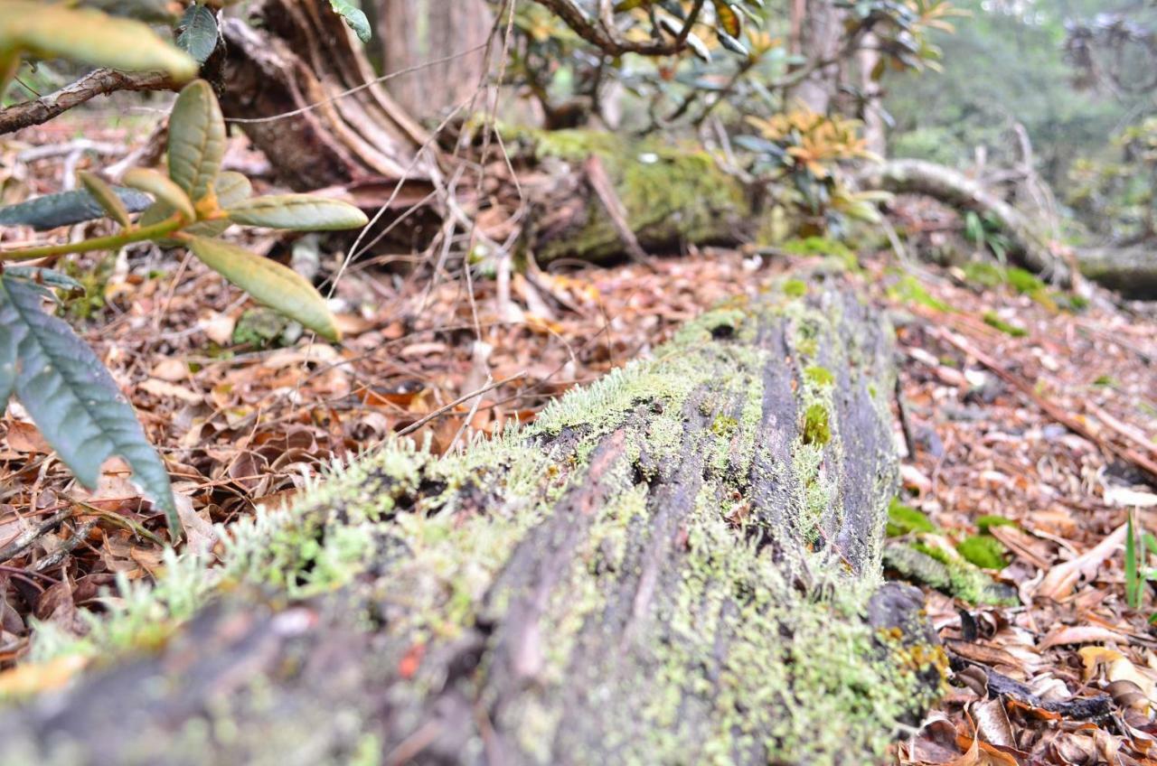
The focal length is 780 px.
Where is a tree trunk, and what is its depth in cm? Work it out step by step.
Location: (639, 190)
Edge pixels: (523, 192), (759, 206)
Apparent size = √((759 - 523)² + (206 - 192)²) = 236 px
Actual size ≈ 77.6 cm
Depth = focal length · actual size / apparent size = 780 · 77.6 / 236 = 256.5 cm
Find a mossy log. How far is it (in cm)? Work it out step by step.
Location: (975, 201)
Edge pixels: (874, 164), (1068, 268)
Apparent size = √((1068 - 874)² + (268 - 164)²) = 220 px
Actual size ≈ 99.2 cm
Depth = focal length · actual size / apparent size = 780 · 99.2 / 220 = 351.7 cm
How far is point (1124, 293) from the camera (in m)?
3.481
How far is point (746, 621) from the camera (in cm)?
91.2
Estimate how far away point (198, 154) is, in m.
0.873
